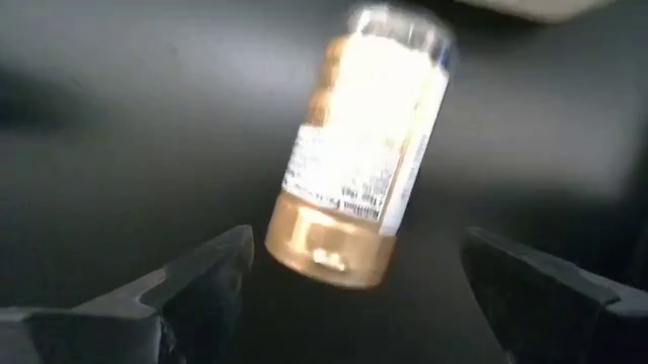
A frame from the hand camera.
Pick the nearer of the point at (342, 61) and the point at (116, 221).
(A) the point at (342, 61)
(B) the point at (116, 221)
(A) the point at (342, 61)
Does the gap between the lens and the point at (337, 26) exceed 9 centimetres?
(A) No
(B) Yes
(B) Yes
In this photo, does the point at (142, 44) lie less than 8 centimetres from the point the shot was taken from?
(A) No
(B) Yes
(A) No
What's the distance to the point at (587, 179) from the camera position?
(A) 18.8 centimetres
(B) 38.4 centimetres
(A) 18.8 centimetres
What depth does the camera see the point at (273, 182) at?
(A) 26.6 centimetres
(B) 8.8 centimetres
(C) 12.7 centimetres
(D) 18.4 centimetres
(D) 18.4 centimetres
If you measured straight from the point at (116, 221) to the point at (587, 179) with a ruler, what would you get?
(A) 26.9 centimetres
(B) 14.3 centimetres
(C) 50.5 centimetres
(A) 26.9 centimetres
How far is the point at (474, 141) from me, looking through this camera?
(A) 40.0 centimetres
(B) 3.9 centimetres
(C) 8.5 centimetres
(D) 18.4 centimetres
(D) 18.4 centimetres
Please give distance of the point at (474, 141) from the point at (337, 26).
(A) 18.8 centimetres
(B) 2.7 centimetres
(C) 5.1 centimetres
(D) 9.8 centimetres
(D) 9.8 centimetres
